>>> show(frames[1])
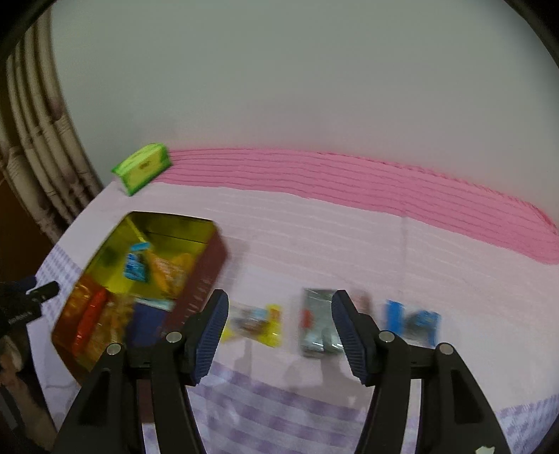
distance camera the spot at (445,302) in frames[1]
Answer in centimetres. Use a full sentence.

Measured from the camera, the spot at (445,302) in frames[1] is 18.7cm away.

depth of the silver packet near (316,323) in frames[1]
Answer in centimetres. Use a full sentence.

The silver packet near (316,323) in frames[1] is at a depth of 16.6cm.

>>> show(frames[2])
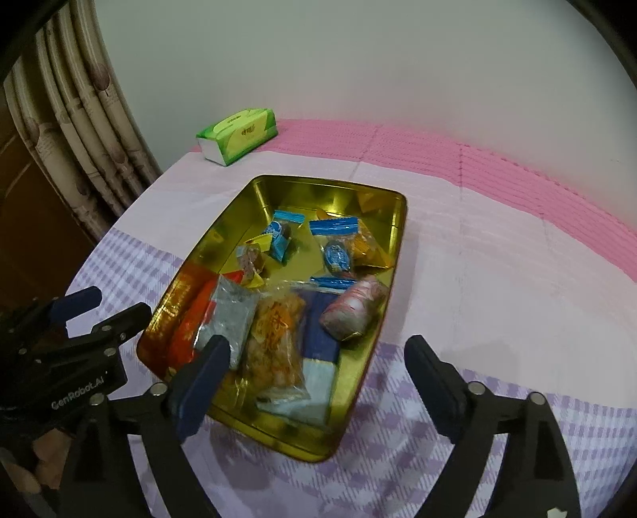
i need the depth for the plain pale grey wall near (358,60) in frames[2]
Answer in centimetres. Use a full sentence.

The distance between the lens and the plain pale grey wall near (358,60) in frames[2] is 31.2cm.

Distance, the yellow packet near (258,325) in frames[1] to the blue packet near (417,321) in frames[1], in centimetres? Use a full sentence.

The blue packet near (417,321) in frames[1] lies at a distance from the yellow packet near (258,325) in frames[1] of about 15.6cm.

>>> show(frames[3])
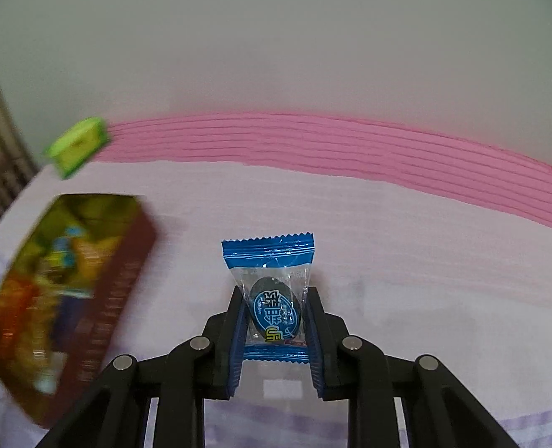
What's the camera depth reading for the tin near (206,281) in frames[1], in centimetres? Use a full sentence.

The depth at the tin near (206,281) in frames[1] is 21.1cm.

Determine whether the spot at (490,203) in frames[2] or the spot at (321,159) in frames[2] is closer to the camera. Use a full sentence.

Between the spot at (490,203) in frames[2] and the spot at (321,159) in frames[2], the one that comes first in depth is the spot at (490,203) in frames[2].

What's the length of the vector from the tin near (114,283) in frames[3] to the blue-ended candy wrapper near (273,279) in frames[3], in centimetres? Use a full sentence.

The real-world distance between the tin near (114,283) in frames[3] and the blue-ended candy wrapper near (273,279) in frames[3] is approximately 15.4cm.

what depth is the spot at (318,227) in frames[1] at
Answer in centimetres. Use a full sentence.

Seen from the camera, the spot at (318,227) in frames[1] lies at a depth of 27.1cm.

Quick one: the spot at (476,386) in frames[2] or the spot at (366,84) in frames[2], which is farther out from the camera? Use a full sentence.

Of the two, the spot at (366,84) in frames[2] and the spot at (476,386) in frames[2], the farther is the spot at (366,84) in frames[2].

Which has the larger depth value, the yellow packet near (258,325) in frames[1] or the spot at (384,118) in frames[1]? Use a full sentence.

Comparing how far the yellow packet near (258,325) in frames[1] and the spot at (384,118) in frames[1] are from the camera, the farther is the spot at (384,118) in frames[1].

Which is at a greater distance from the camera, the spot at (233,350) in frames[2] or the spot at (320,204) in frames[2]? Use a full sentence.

Looking at the spot at (233,350) in frames[2] and the spot at (320,204) in frames[2], the one further back is the spot at (320,204) in frames[2].

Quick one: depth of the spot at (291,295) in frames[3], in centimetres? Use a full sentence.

The spot at (291,295) in frames[3] appears at a camera distance of 11.2cm.

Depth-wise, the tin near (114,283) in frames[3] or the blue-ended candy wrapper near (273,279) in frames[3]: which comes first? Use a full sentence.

Of the blue-ended candy wrapper near (273,279) in frames[3] and the tin near (114,283) in frames[3], the one nearer the lens is the blue-ended candy wrapper.

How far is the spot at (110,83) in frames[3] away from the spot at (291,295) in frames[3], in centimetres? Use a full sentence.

The distance from the spot at (110,83) in frames[3] to the spot at (291,295) in frames[3] is 56.9cm.

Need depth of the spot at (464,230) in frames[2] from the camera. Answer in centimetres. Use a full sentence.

The spot at (464,230) in frames[2] lies at roughly 24.3cm from the camera.

